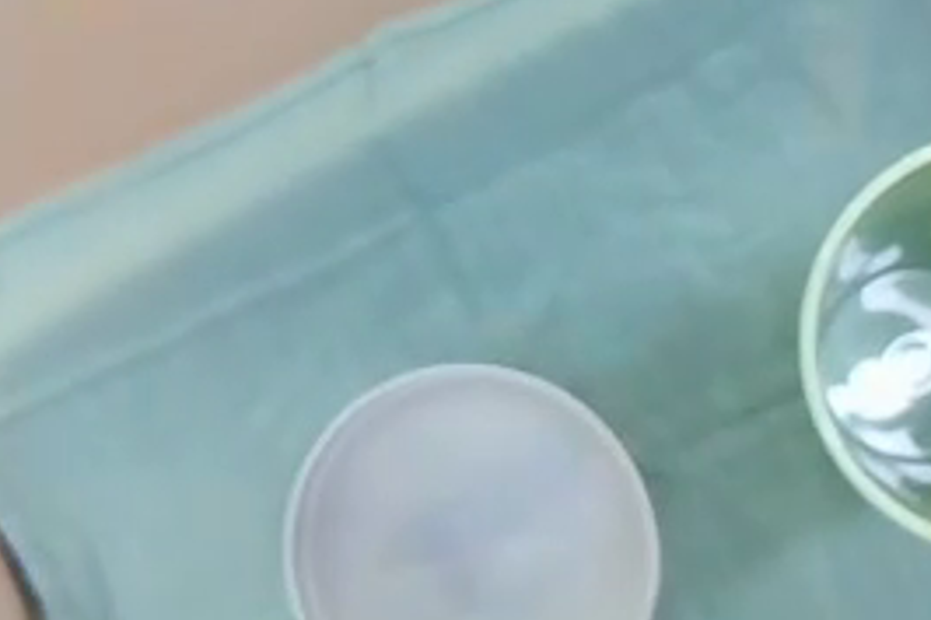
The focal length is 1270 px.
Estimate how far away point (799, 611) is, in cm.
40.8
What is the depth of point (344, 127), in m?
0.400
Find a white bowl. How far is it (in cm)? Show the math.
Pixel: (470, 551)
Opposite edges: (285, 556), (659, 556)
Apparent size = 659 - 285 = 374 px
True size ≈ 11.5 cm
Distance = focal length · true size / apparent size = 1270 · 11.5 / 374 = 39.1 cm
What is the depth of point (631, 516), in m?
0.385
